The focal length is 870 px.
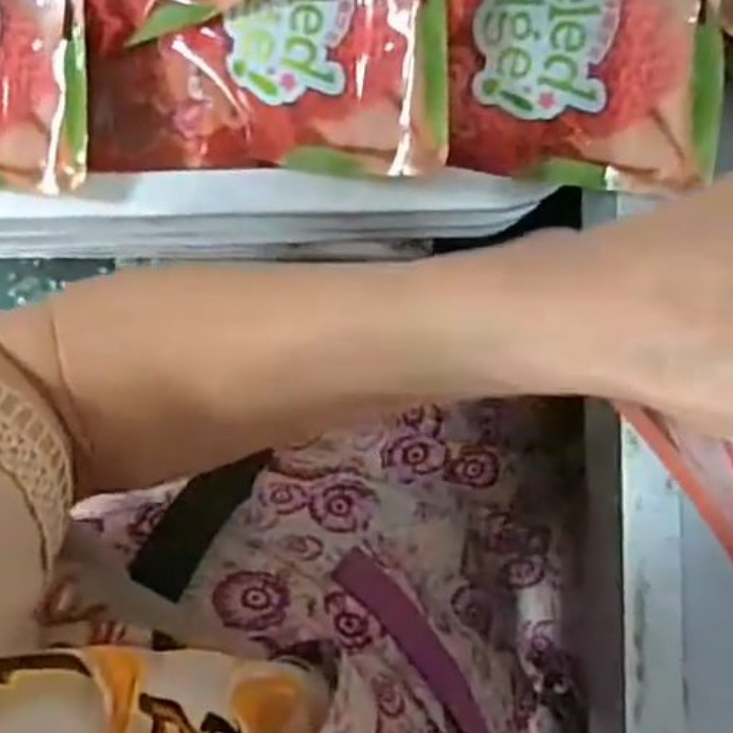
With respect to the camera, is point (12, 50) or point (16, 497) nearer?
point (16, 497)

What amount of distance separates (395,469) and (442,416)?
45mm

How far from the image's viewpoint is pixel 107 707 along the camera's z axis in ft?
0.52

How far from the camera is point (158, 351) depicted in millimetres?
254

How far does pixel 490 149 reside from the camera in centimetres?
37.6

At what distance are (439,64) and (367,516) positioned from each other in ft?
0.68

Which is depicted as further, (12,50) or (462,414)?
(462,414)

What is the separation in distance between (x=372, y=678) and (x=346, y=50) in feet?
0.83

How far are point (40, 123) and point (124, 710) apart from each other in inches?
11.02

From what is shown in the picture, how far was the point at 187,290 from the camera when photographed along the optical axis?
255mm

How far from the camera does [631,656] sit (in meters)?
0.38

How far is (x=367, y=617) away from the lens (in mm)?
366

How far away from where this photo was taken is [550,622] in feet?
1.69

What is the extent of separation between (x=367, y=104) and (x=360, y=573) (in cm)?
19.8

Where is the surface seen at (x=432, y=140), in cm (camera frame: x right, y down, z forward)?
(2.5, -8.9, 34.0)

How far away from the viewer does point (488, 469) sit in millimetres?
458

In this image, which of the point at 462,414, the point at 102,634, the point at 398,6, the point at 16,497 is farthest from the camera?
the point at 462,414

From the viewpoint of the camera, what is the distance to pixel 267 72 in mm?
357

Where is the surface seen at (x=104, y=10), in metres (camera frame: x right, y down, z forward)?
(-0.117, -0.158, 0.373)

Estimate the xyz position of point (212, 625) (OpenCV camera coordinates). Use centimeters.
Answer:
(-5.8, 9.5, 32.2)

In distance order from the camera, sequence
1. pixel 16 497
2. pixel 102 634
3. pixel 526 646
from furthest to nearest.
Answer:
pixel 526 646, pixel 102 634, pixel 16 497

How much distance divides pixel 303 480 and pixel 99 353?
15.9 cm
